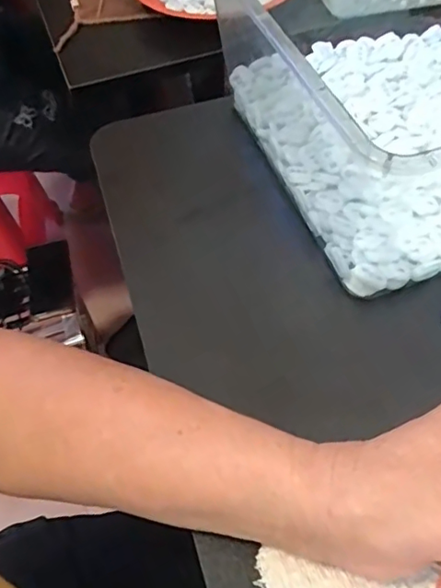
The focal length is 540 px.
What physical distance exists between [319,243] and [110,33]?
37.9 cm

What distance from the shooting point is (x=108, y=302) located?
1.358m

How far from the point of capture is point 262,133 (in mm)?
433

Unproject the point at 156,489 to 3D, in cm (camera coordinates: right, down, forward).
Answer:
(-3.0, 9.1, 25.4)

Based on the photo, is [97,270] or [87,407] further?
[97,270]

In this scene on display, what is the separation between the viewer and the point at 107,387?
0.920 feet

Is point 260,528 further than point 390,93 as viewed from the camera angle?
No

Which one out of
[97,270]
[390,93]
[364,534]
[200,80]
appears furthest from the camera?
[97,270]

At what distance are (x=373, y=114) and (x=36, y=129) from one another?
59.0 cm

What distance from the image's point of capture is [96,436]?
26.6cm

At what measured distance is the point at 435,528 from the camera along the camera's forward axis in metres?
0.203

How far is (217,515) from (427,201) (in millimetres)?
273

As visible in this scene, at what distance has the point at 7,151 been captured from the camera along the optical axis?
0.845m

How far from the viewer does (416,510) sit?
20.4cm

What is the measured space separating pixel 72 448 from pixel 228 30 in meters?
0.358

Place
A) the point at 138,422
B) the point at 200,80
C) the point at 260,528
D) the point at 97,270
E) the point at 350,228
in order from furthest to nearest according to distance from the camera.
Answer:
the point at 97,270, the point at 200,80, the point at 350,228, the point at 138,422, the point at 260,528

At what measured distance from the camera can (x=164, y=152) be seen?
1.485 ft

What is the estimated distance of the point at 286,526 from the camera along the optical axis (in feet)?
0.756

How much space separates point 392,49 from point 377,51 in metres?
0.016

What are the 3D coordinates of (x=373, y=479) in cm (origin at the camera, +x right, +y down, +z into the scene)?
(6.1, 7.4, 21.5)

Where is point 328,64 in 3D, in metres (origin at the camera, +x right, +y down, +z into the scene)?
(0.096, -0.204, 0.470)

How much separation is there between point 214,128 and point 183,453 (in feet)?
1.049

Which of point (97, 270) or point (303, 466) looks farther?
point (97, 270)
